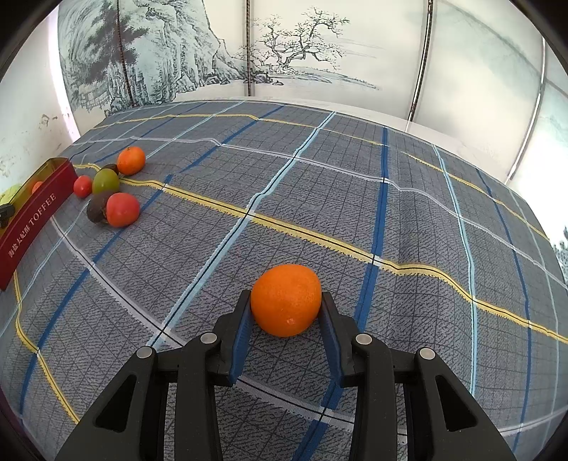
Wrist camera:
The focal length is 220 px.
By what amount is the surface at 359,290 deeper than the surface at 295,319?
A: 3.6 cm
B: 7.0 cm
A
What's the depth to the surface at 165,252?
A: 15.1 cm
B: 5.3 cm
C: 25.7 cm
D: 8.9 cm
A
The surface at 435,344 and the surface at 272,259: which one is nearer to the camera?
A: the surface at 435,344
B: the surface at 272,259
A
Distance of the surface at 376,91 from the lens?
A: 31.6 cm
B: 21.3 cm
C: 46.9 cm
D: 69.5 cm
C
